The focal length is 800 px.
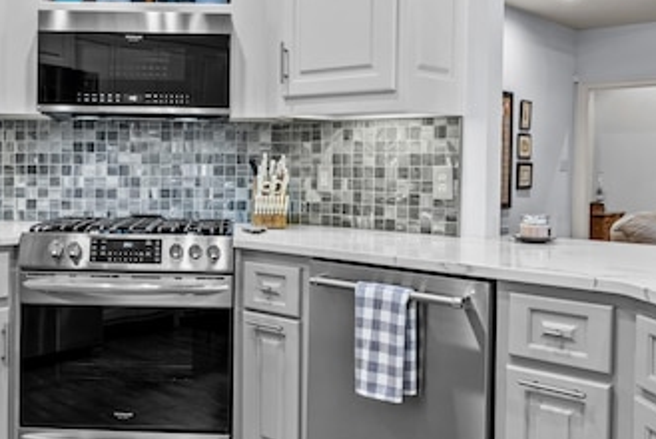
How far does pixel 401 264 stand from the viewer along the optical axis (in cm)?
239

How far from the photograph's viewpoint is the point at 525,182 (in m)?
7.08

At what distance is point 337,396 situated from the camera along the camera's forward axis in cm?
258

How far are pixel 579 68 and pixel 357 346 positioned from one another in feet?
19.6

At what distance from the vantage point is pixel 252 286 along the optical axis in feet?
9.15

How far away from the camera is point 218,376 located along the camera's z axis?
2.84 m

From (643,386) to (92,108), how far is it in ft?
6.88

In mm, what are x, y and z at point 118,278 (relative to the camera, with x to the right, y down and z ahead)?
(-737, 209, 2759)

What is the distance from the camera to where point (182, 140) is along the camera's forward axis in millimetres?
3483

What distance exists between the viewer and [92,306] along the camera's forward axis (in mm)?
2754

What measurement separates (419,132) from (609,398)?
1357 millimetres

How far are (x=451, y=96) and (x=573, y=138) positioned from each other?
5.11 m

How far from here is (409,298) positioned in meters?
2.35

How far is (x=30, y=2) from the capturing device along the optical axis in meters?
2.98

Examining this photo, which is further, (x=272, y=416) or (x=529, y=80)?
(x=529, y=80)

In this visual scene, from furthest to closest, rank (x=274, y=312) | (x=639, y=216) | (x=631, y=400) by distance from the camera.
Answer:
(x=639, y=216) → (x=274, y=312) → (x=631, y=400)

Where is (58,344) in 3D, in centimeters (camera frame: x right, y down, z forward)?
(-96, 45, 277)

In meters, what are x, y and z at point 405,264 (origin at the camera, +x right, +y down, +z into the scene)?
(0.22, 0.13, 2.38)

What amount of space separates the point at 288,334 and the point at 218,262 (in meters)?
0.35

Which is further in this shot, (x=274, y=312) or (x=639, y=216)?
(x=639, y=216)

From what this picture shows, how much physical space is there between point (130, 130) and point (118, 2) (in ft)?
1.97

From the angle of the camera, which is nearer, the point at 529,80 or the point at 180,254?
the point at 180,254

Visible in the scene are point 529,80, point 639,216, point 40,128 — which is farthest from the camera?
point 529,80
